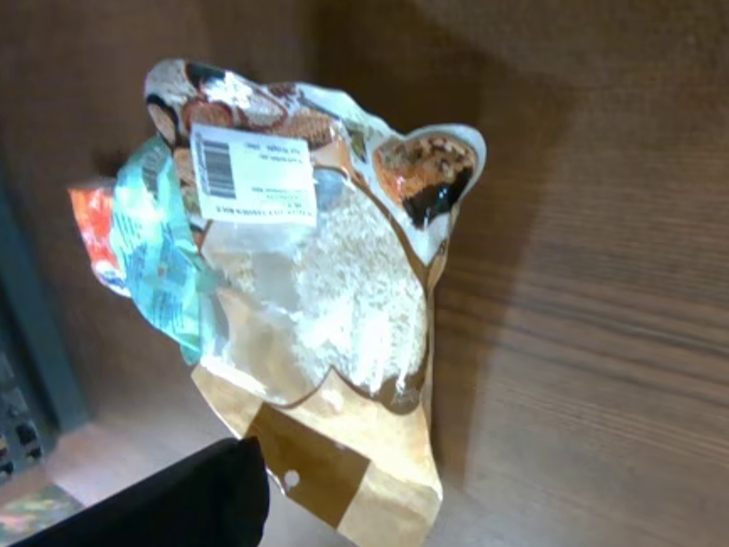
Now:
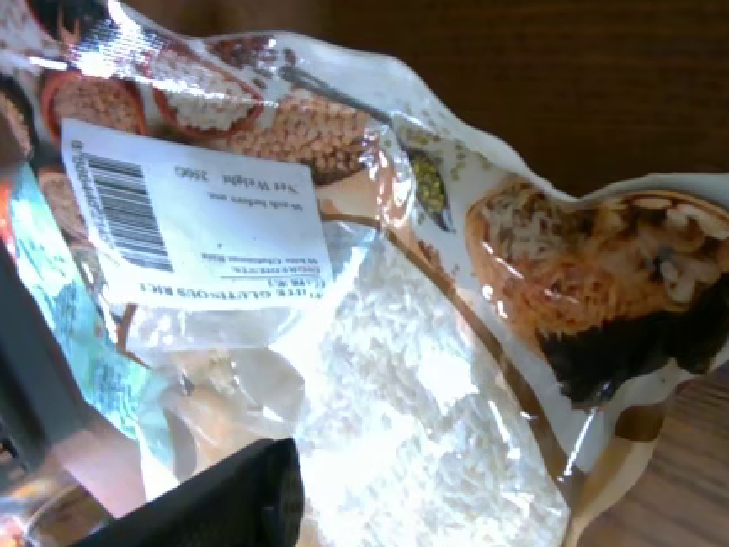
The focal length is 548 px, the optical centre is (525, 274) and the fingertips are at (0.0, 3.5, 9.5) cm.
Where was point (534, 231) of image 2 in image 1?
[398, 158]
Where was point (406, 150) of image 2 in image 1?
[348, 131]
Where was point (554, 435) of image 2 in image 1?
[412, 248]
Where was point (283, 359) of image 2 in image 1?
[287, 257]
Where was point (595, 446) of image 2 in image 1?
[428, 250]
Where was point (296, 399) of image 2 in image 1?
[292, 285]
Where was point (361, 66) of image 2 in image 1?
[330, 95]
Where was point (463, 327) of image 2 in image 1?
[374, 208]
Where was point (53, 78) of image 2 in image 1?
[190, 106]
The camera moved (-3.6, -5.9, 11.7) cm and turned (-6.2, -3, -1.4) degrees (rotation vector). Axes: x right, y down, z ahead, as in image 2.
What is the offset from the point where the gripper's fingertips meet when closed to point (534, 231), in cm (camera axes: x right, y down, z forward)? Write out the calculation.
Same point in image 1: (398, 158)
Lens distortion: small
With the camera's turn undone = (398, 158) rotated by (6.2, 3, 1.4) degrees = (428, 93)
Disparity in y = 93 - 231 = -138 px
Pixels from centre = 93 - 274 = -181 px
Depth = (focal length × move down - pixels from centre × move ahead) / disparity = (548 × (-5.9) - (-181) × 11.7) / (-138) = (-3233.2 - (-2117.7)) / (-138) = -1115.5 / (-138) = 8.1 cm
Right of the camera = (x - centre x) × depth / focal length = (534 - 525) × 8.1 / 548 = 0.1 cm
Down from the camera = (y - centre y) × depth / focal length = (231 - 274) × 8.1 / 548 = -0.6 cm
From the fingertips = (right, down, depth) - fingertips = (0.1, -0.6, 8.1) - (0.0, 3.5, 9.5) = (0.1, -4.1, -1.4) cm
Would closing now pinch that exact spot? no
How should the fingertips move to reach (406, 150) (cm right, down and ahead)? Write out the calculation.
Same point in image 1: (348, 131)
Lens distortion: small
With the camera's turn undone = (348, 131) rotated by (6.2, 3, 1.4) degrees = (378, 64)
Disparity in y = 64 - 150 = -86 px
Pixels from centre = 64 - 274 = -210 px
Depth = (focal length × move down - pixels from centre × move ahead) / disparity = (548 × (-5.9) - (-210) × 11.7) / (-86) = (-3233.2 - (-2457)) / (-86) = -776.2 / (-86) = 9.0 cm
Right of the camera = (x - centre x) × depth / focal length = (406 - 525) × 9.0 / 548 = -2.0 cm
Down from the camera = (y - centre y) × depth / focal length = (150 - 274) × 9.0 / 548 = -2.0 cm
From the fingertips = (right, down, depth) - fingertips = (-2.0, -2.0, 9.0) - (0.0, 3.5, 9.5) = (-2.0, -5.5, -0.5) cm
Would closing now pinch that exact spot? no
